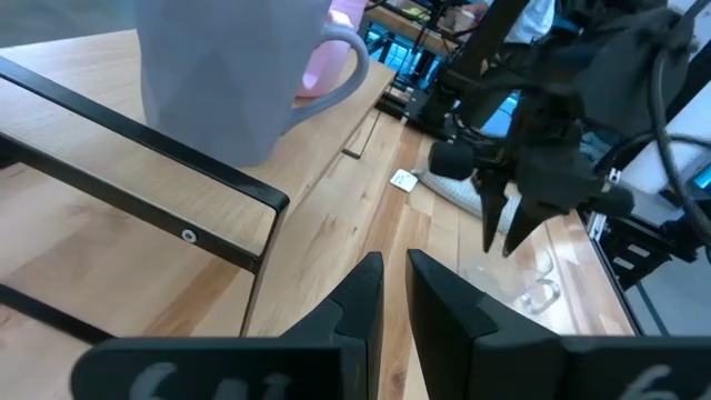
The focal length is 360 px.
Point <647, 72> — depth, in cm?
approx. 24.2 centimetres

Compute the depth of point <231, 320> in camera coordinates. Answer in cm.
approx. 30.6 centimetres

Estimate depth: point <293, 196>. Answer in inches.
approx. 8.4 inches

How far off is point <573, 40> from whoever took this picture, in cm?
approx. 28.4 centimetres

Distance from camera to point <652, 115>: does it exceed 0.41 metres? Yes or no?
no

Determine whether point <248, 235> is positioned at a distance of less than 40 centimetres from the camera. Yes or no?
yes

